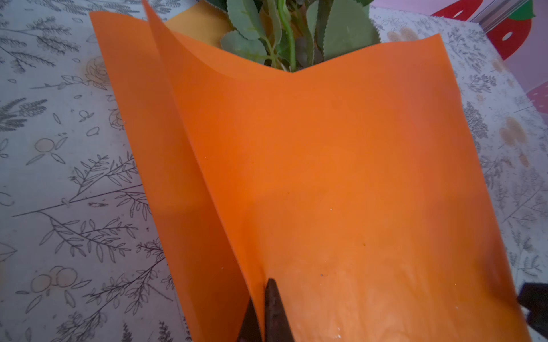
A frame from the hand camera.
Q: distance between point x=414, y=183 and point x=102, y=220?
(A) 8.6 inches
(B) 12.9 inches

(A) 8.6 inches

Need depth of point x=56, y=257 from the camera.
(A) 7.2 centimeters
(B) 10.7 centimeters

(B) 10.7 centimeters

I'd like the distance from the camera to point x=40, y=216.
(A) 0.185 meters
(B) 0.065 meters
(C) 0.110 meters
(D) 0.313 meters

(C) 0.110 meters

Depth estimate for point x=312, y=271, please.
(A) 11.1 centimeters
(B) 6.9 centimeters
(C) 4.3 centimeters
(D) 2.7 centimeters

(A) 11.1 centimeters

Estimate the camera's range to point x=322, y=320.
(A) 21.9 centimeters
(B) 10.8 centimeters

(B) 10.8 centimeters

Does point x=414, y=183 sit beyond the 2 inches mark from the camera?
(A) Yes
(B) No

(A) Yes

